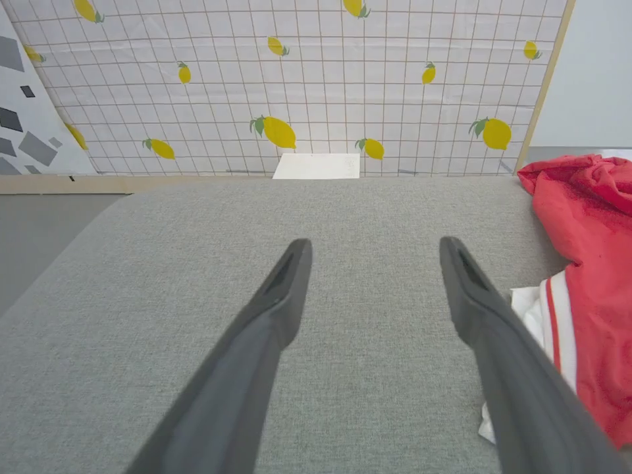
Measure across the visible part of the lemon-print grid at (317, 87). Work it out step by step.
Physical span ≈ 124.5 cm
Endpoints: (47, 87), (539, 87)
Apparent span = 539 - 47 = 492 px
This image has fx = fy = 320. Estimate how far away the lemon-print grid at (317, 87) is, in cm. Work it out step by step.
Depth = focal length × physical span / apparent span = 320 × 124.5 / 492 = 81.0 cm
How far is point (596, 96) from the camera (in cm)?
98.6
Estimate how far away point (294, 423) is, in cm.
18.4
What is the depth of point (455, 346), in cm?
21.7
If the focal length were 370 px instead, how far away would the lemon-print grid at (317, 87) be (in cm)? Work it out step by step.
Depth = focal length × physical span / apparent span = 370 × 124.5 / 492 = 93.6 cm
